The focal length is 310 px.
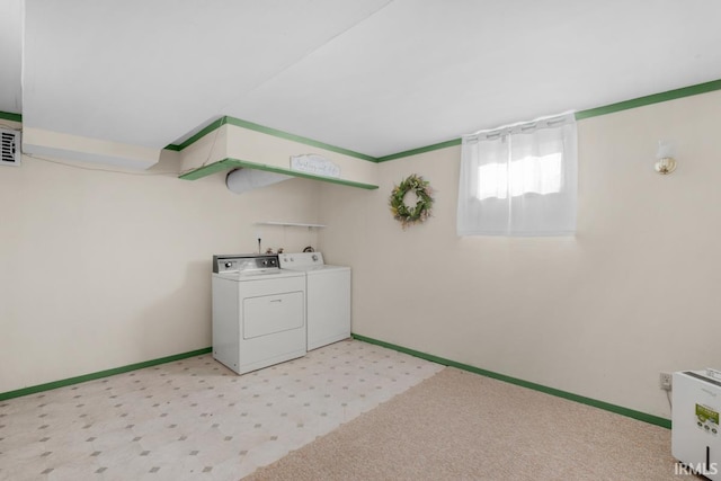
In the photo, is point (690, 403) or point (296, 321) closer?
point (690, 403)

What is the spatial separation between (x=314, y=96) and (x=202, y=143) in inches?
56.3

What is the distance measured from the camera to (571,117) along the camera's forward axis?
256 cm

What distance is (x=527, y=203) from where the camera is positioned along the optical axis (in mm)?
2783

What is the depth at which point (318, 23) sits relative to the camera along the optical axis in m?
1.28

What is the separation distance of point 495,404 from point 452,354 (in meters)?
0.81

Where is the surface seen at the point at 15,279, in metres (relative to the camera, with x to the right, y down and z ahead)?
(-2.93, 0.34, 2.67)

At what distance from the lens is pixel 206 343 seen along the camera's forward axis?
12.3 ft

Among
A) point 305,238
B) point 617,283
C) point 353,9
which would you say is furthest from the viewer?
point 305,238

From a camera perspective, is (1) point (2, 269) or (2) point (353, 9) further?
(1) point (2, 269)

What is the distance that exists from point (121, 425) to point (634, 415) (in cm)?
378

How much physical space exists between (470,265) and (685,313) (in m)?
1.56

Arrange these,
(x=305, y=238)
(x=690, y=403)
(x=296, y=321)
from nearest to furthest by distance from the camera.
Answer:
(x=690, y=403) → (x=296, y=321) → (x=305, y=238)

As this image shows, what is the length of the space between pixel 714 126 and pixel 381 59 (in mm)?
2255

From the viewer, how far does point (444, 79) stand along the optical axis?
2.06 meters

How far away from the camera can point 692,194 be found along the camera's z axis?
215cm

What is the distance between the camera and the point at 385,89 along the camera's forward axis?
86.7 inches

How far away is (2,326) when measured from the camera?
2623 millimetres

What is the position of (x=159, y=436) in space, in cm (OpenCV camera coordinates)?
(-138, 134, 215)

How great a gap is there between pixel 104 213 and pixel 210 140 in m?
1.32

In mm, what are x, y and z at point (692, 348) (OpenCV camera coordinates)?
(2267, 739, 2146)

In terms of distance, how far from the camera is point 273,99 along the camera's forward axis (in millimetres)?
2359

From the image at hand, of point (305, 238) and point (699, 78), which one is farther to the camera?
point (305, 238)
